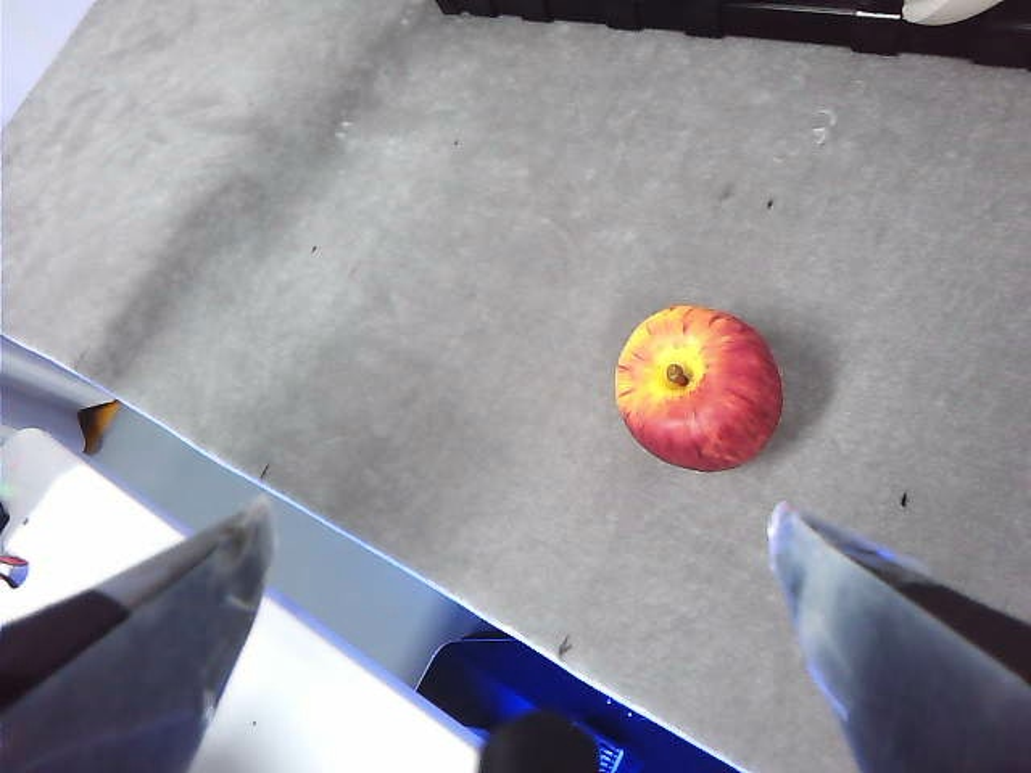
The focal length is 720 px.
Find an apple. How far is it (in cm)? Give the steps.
Position in the image: (699, 388)
Edge pixels: (616, 388), (782, 388)
Size in pixels = 782 - 616 = 166 px
Physical size ≈ 6.8 cm
Depth = focal length * physical size / size in pixels = 720 * 6.8 / 166 = 29.5 cm
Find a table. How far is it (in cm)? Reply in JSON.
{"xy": [403, 242], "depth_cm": 47.4}
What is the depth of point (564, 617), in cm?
34.5
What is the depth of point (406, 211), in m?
0.48
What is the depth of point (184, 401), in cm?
49.6
